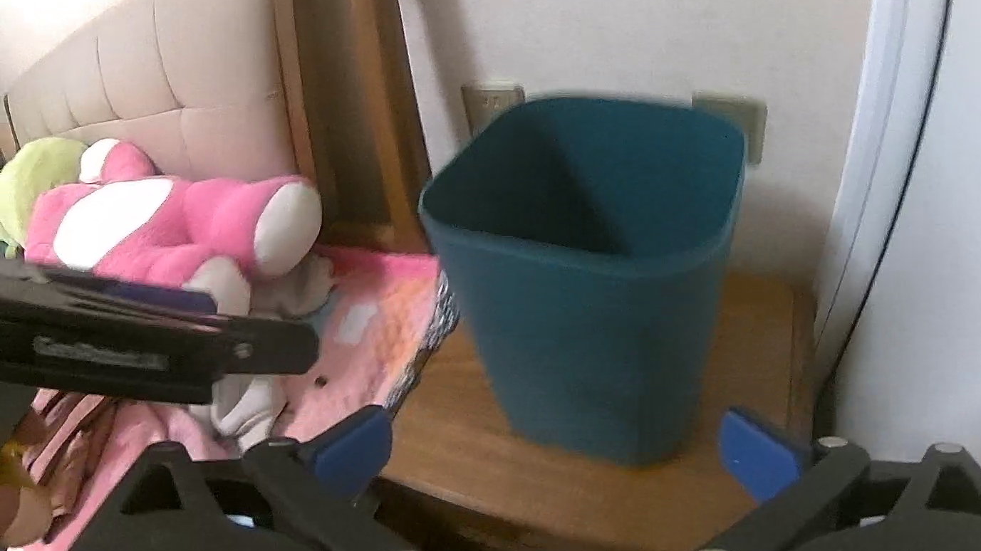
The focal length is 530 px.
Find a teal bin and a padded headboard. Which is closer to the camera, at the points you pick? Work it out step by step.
Teal bin: pixel (590, 272), depth ≈ 32.4 cm
Padded headboard: pixel (135, 65), depth ≈ 62.1 cm
Comparison: 32.4 < 62.1
Answer: teal bin
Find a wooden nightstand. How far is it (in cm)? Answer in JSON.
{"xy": [754, 343], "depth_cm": 59.4}
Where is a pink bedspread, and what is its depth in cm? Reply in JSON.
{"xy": [377, 337], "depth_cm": 65.5}
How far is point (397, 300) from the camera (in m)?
0.69
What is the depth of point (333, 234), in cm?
72.9
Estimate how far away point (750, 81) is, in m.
0.51
